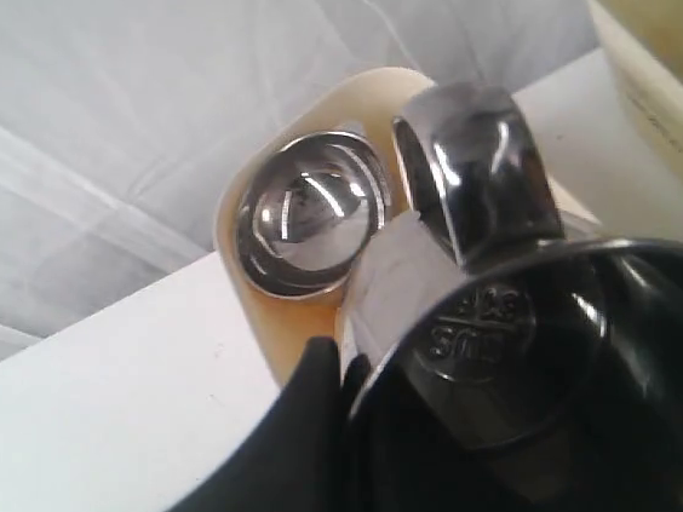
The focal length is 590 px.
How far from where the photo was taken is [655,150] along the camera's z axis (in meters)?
0.42

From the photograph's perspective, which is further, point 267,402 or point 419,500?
point 267,402

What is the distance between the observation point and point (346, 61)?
1.754 ft

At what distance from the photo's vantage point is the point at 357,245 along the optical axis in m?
0.37

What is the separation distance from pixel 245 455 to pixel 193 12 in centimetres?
45.8

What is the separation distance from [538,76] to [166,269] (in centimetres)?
47.0

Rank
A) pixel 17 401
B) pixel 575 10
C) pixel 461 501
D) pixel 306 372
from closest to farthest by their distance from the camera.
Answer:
pixel 461 501 < pixel 306 372 < pixel 575 10 < pixel 17 401

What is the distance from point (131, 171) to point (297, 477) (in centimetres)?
56.2

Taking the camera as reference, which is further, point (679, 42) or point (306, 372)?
point (679, 42)

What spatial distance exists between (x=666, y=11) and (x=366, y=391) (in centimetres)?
43.6

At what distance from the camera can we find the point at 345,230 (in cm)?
38.2

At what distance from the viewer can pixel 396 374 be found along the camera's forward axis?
101 millimetres

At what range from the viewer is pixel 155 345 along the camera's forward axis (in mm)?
584

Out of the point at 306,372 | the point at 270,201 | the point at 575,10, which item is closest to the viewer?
the point at 306,372

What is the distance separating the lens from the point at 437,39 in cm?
53.6

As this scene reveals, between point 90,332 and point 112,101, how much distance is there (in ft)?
0.83

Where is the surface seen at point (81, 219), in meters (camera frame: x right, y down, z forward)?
(-0.272, -0.038, 0.626)

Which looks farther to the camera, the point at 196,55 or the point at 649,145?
the point at 196,55

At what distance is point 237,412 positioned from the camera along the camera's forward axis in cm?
50.5

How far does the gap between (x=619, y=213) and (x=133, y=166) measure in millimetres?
434

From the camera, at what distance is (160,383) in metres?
0.56

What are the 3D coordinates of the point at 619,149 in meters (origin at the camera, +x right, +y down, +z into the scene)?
(0.210, -0.081, 0.451)

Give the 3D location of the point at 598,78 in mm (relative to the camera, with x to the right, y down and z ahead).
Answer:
(212, -147, 489)
